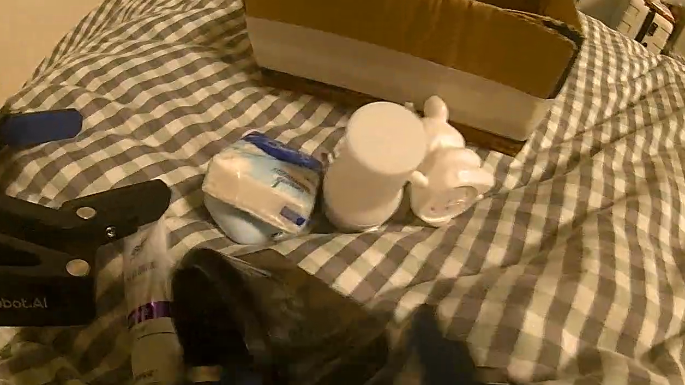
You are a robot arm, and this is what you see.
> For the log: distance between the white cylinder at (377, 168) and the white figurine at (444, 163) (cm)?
About 6.8 cm apart.
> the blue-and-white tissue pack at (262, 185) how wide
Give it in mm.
That'd be about 56 mm.
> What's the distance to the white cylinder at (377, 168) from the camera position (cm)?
It's about 12.5 cm away.
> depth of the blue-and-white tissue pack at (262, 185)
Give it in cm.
It's about 15.1 cm away.
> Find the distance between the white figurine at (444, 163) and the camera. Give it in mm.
Maybe 177 mm.
